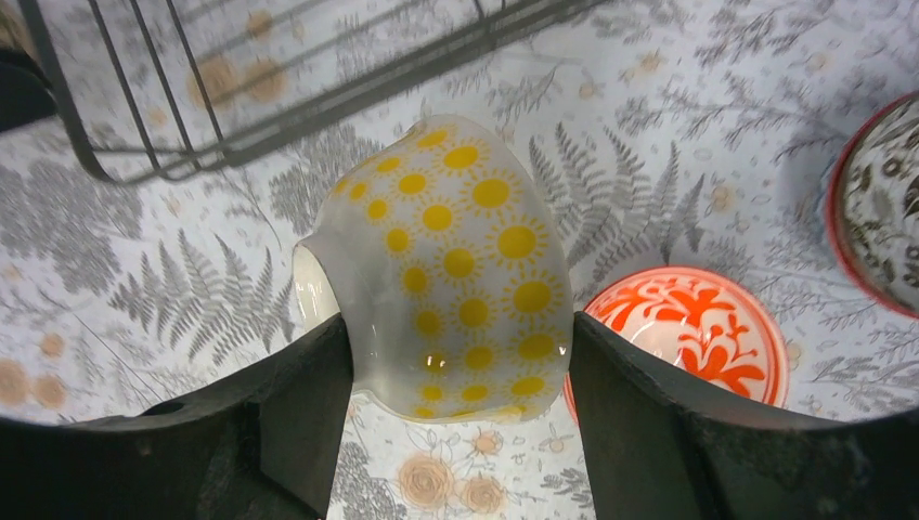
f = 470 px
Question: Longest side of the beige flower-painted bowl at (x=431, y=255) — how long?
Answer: Roughly 9.6 cm

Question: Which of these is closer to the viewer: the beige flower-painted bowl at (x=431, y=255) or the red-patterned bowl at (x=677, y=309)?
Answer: The beige flower-painted bowl

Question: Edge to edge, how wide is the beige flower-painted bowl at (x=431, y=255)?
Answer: Roughly 6.8 cm

